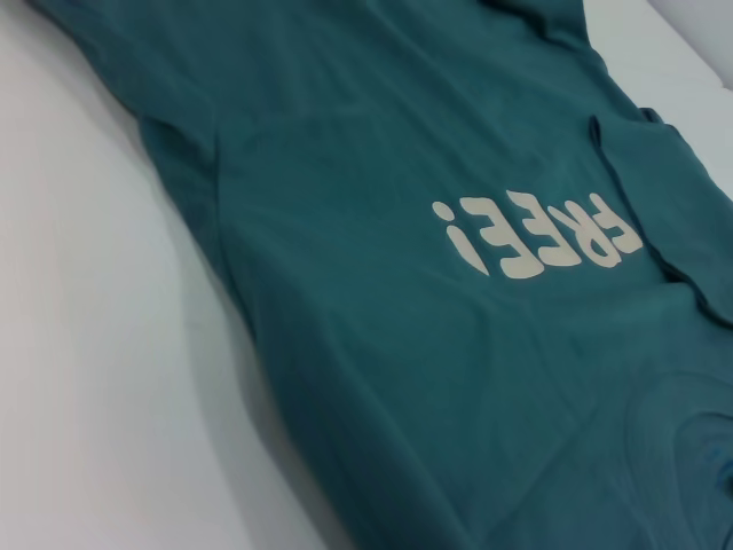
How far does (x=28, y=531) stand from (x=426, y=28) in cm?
40.3

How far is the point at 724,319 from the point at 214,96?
326 mm

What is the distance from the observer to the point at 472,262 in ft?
1.106

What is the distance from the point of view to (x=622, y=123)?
1.756 ft

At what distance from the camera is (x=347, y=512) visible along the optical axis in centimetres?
21.8

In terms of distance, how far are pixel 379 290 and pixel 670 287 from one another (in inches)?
8.89

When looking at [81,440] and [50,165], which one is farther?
[50,165]

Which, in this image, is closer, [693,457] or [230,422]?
[230,422]

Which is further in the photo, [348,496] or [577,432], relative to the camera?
[577,432]

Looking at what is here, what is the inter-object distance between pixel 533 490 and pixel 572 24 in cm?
47.1

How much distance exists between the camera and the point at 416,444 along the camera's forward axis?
243 millimetres

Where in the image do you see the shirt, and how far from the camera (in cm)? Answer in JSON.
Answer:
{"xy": [378, 345], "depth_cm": 26.1}

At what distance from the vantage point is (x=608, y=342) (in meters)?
0.349

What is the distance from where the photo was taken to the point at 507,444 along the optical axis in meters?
0.268

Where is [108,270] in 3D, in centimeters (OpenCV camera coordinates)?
(-8.4, -0.3, 23.6)

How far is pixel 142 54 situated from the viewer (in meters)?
0.309

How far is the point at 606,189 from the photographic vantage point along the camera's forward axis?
18.76 inches

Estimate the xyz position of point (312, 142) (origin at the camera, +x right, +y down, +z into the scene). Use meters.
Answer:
(-0.023, -0.066, 0.336)
